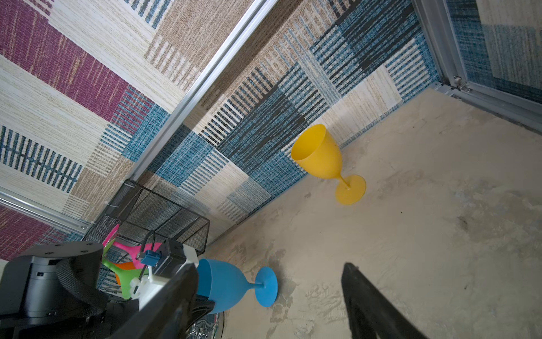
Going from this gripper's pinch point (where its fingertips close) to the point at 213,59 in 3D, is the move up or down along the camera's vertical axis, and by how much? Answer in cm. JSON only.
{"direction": "up", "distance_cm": 25.6}

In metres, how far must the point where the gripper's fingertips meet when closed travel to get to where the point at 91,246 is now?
0.256

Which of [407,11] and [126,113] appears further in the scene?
[126,113]

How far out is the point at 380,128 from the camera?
1.592ft

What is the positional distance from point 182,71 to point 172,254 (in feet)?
1.290

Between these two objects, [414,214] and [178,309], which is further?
[414,214]

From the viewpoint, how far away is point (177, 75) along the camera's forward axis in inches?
18.08

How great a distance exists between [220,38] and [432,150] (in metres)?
0.481

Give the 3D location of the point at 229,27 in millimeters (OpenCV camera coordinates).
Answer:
(-82, -279, 407)

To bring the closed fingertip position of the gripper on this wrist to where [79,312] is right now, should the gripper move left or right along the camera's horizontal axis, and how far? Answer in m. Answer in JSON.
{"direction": "left", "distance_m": 0.199}

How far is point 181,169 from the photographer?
626mm

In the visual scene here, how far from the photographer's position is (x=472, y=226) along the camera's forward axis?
0.267m

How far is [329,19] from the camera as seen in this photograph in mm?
404

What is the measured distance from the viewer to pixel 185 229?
746 millimetres

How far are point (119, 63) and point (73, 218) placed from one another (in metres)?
0.657

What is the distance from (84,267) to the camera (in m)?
0.209

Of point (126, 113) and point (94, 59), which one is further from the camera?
point (126, 113)

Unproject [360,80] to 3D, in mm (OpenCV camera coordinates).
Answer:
(228, -202, 473)

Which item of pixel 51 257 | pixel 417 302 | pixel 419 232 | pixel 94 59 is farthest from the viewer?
pixel 94 59

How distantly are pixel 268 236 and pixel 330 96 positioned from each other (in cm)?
40.3

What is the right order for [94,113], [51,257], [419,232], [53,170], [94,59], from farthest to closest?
1. [53,170]
2. [94,113]
3. [94,59]
4. [419,232]
5. [51,257]

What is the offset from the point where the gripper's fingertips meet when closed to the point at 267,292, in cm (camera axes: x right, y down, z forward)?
(-0.1, 21.2, 33.3)

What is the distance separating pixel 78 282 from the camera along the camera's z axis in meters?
0.197

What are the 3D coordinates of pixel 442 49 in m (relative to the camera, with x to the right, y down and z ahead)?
(0.379, -0.238, 0.413)

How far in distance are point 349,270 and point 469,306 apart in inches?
10.80

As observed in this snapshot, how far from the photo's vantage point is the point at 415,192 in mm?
344

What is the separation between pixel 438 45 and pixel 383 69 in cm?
10.5
